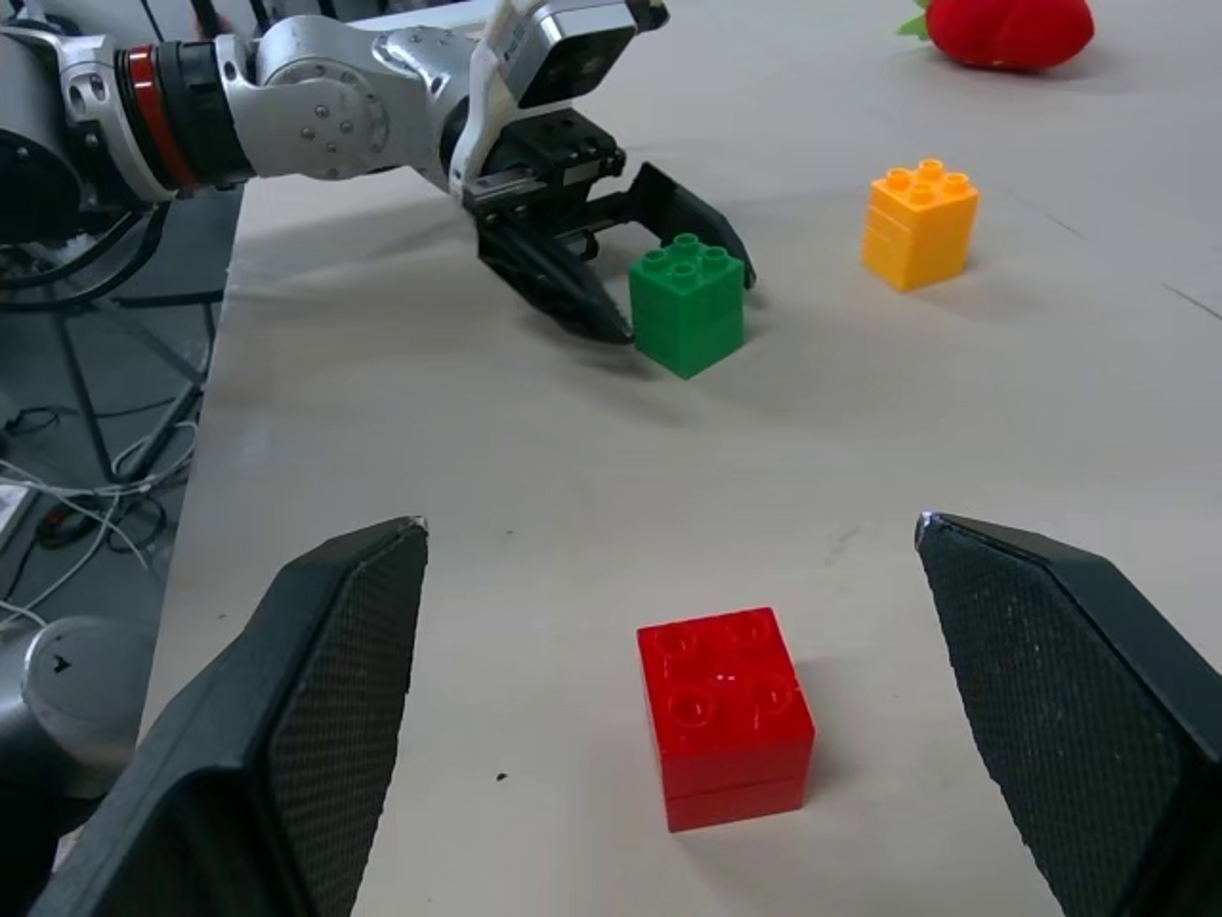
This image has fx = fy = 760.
Operator: check: width of the yellow cube at (923, 209) < 3 centimeters? (yes/no)
Robot: No.
Operator: The red cube at (732, 721) or the green cube at (690, 323), farther from camera?
Robot: My answer is the green cube.
Operator: What distance is the yellow cube at (923, 209) from the camera at?
Robot: It's about 28.6 centimeters away.
Operator: How much jaw opening does the red cube at (732, 721) require?
Robot: About 3.0 centimeters, judging by the image.
Operator: how long is the red cube at (732, 721) actually, not in the image
Robot: Looks like 4.4 centimeters.
Operator: The green cube at (690, 323) — how wide is it in reality?
Robot: Roughly 4.1 centimeters.
